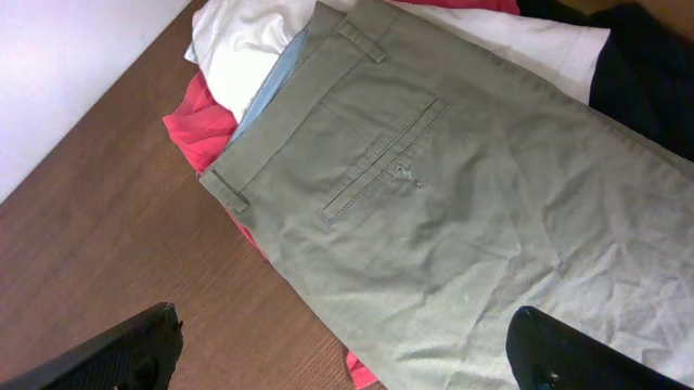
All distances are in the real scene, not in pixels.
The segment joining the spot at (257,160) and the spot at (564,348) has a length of 10.8 in.
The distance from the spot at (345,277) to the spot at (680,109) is 11.2 in.
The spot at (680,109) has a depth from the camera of 10.4 in.
